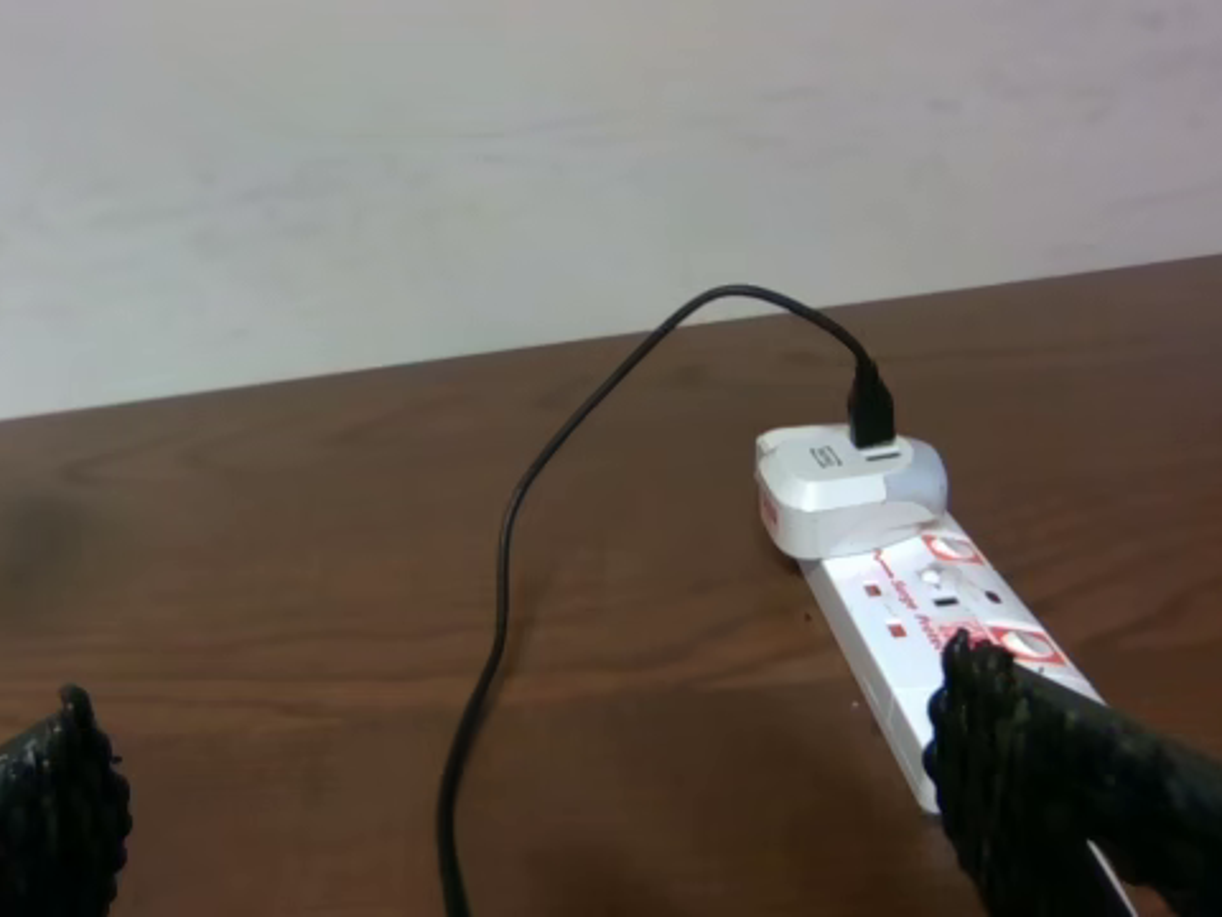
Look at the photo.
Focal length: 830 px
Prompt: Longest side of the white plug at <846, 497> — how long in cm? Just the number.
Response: 7.0

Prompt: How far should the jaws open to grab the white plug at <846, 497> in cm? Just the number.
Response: 4.5

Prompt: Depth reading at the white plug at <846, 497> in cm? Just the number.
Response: 32.1

